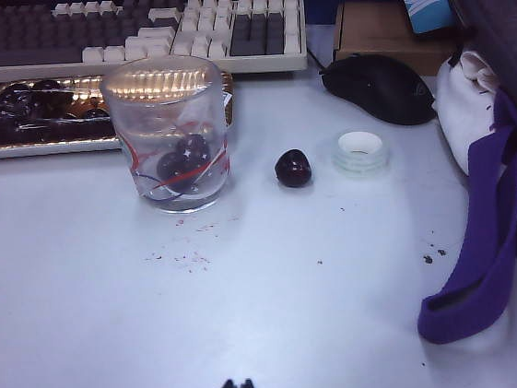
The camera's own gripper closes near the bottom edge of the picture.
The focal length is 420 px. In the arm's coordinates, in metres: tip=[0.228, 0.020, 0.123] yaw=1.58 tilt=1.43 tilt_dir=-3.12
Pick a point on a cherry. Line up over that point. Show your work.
Cherry: at (292, 168)
Going straight down, the gripper lands: below the image
Gap right in the image ≈ 0.011 m
Gap up in the image ≈ 0.223 m
Image right, in the arm's axes = (cos(yaw), sin(yaw)) = (cos(1.58), sin(1.58)) = (-0.009, 1.000)
Image up, in the arm's axes = (-sin(yaw), cos(yaw)) = (-1.000, -0.009)
Move = gap right × image right + gap up × image up = 0.011 × (-0.009, 1.000) + 0.223 × (-1.000, -0.009) = (-0.223, 0.009) m
Goal = tip + move = (0.228, 0.020) + (-0.223, 0.009) = (0.005, 0.029) m
Distance to move = √((-0.223)² + 0.009²) = 0.223 m
Lined up before moving (within 0.02 m)? 0.223 ≥ 0.02, so no
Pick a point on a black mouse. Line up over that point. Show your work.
Black mouse: at (380, 88)
Going straight down, the gripper lands: below the image
Gap right in the image ≈ 0.095 m
Gap up in the image ≈ 0.339 m
Image right, in the arm's axes = (cos(yaw), sin(yaw)) = (cos(1.58), sin(1.58)) = (-0.009, 1.000)
Image up, in the arm's axes = (-sin(yaw), cos(yaw)) = (-1.000, -0.009)
Move = gap right × image right + gap up × image up = 0.095 × (-0.009, 1.000) + 0.339 × (-1.000, -0.009) = (-0.340, 0.092) m
Goal = tip + move = (0.228, 0.020) + (-0.340, 0.092) = (-0.112, 0.112) m
Distance to move = √((-0.340)² + 0.092²) = 0.352 m
Lined up before moving (within 0.02 m)? 0.352 ≥ 0.02, so no
